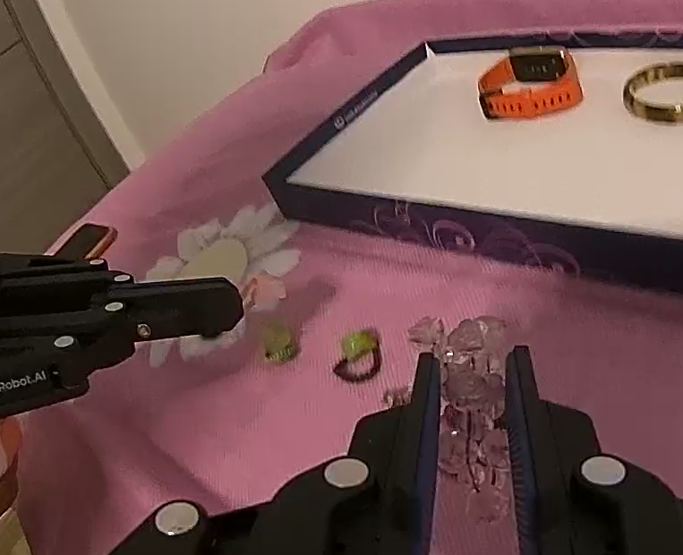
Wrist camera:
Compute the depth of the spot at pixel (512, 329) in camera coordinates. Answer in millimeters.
208 millimeters
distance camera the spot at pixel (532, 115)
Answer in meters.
0.305 meters
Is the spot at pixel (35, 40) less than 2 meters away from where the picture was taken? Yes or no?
yes
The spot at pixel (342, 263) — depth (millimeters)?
289 millimeters
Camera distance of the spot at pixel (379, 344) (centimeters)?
23.6 centimeters
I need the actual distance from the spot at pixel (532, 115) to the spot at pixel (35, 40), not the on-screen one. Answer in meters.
1.325 meters
